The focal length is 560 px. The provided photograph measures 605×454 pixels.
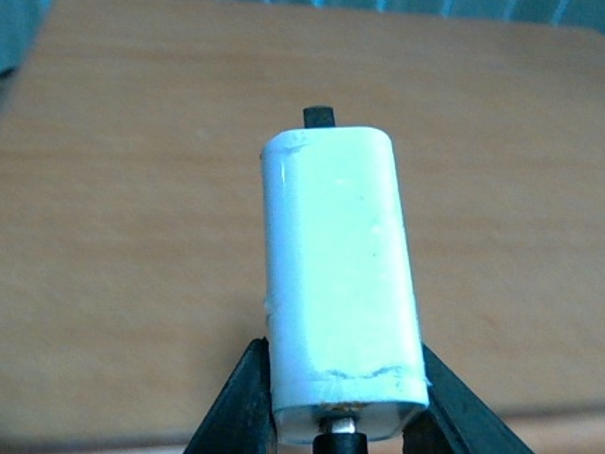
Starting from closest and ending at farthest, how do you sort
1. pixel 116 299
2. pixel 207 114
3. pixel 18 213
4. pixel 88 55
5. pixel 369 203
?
pixel 369 203
pixel 116 299
pixel 18 213
pixel 207 114
pixel 88 55

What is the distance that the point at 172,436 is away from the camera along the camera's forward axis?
164 mm

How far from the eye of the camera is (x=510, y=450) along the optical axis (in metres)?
0.073

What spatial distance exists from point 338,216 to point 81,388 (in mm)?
118

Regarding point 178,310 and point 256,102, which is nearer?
point 178,310

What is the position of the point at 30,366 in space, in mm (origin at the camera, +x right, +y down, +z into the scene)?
(-88, 45, 173)

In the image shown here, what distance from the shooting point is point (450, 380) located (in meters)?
0.089

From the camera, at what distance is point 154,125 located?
302 millimetres

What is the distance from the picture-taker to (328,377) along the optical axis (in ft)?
0.262

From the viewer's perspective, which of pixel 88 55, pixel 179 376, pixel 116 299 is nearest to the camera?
pixel 179 376

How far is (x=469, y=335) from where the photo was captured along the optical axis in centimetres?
21.4

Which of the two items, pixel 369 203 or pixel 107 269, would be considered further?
pixel 107 269

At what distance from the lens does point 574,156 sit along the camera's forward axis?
0.346 m

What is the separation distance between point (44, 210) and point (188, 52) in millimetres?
197

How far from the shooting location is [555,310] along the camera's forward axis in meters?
0.232

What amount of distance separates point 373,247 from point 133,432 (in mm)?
110

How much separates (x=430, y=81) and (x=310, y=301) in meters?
0.358

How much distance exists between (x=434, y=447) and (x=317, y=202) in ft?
0.141

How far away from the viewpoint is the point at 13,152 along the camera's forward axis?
0.862 ft

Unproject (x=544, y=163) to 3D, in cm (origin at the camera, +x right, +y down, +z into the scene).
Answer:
(14.1, -3.7, 33.4)

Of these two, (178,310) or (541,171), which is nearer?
(178,310)

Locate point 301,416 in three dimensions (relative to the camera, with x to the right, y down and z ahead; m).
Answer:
(0.000, 0.028, 0.081)

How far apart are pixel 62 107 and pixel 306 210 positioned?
255 millimetres
